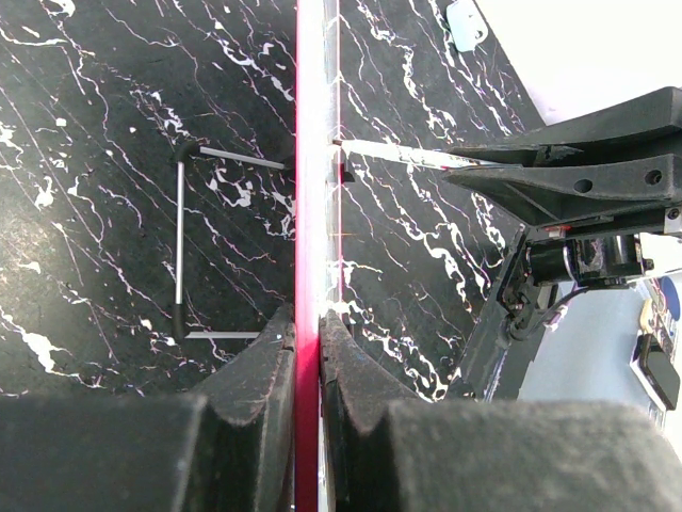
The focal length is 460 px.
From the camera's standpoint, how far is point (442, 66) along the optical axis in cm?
61.4

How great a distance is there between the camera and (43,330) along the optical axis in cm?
28.3

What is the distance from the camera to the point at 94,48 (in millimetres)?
329

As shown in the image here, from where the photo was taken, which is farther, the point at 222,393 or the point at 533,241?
the point at 533,241

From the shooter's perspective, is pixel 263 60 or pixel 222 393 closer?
pixel 222 393

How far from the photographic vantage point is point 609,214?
27.8 centimetres

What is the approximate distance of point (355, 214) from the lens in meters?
0.475

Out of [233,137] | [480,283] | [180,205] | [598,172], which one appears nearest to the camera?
[598,172]

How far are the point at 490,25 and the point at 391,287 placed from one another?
1.599ft

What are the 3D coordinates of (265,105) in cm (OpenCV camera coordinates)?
(-6.9, -13.9, 42.2)

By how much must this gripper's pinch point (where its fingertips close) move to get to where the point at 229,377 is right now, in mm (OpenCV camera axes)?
(-10, 4, -61)

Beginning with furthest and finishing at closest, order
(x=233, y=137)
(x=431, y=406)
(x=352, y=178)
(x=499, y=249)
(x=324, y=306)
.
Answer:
(x=499, y=249)
(x=352, y=178)
(x=233, y=137)
(x=324, y=306)
(x=431, y=406)

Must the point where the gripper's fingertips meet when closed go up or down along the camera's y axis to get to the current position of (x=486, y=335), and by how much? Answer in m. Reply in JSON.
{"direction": "down", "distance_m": 0.081}

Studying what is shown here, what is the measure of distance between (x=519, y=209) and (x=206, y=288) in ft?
0.775

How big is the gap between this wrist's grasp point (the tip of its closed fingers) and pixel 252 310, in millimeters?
243

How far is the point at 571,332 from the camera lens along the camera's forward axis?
737 millimetres

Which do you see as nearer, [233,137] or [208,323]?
[208,323]

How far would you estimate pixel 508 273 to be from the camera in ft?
2.084

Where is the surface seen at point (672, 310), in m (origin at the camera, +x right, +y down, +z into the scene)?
(0.711, 0.118, 1.019)

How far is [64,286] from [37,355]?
4.7 centimetres

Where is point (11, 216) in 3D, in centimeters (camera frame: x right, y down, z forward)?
(-21.1, -2.6, 28.1)

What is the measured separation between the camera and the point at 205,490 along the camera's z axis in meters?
0.039

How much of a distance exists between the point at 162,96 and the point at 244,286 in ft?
0.543

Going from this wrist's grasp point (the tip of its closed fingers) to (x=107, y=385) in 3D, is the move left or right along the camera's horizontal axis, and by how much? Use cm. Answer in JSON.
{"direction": "left", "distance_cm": 14.9}

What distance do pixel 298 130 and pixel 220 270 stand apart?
25.9 centimetres

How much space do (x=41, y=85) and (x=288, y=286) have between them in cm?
23.9

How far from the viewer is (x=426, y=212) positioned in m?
0.549
